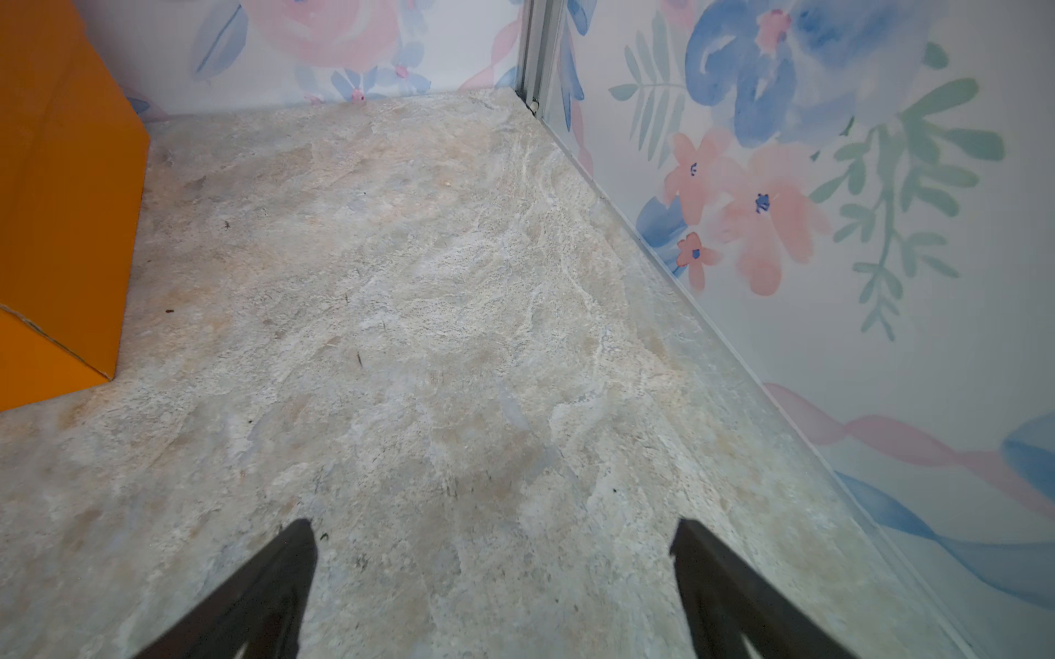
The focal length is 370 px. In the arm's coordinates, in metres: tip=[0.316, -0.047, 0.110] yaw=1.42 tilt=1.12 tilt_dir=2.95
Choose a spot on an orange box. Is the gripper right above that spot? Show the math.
Orange box: pixel (75, 140)
Spot straight below the gripper: (488, 583)
Gap right in the image ≈ -0.265 m
Gap up in the image ≈ 0.207 m
Image right, in the arm's axes = (cos(yaw), sin(yaw)) = (cos(1.42), sin(1.42)) = (0.150, 0.989)
Image up, in the arm's axes = (-sin(yaw), cos(yaw)) = (-0.989, 0.150)
Move = gap right × image right + gap up × image up = -0.265 × (0.150, 0.989) + 0.207 × (-0.989, 0.150) = (-0.244, -0.231) m
Target = tip + move = (0.316, -0.047) + (-0.244, -0.231) = (0.072, -0.278) m
Distance to move = √((-0.244)² + (-0.231)²) = 0.336 m
Lined up (within 0.02 m)? 0.336 ≥ 0.02, so no
